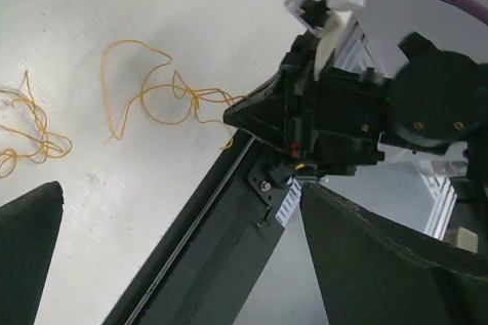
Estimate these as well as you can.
The Euclidean distance from the gripper fingertips to the small curl at column 40, row 136 is 29.6 centimetres.
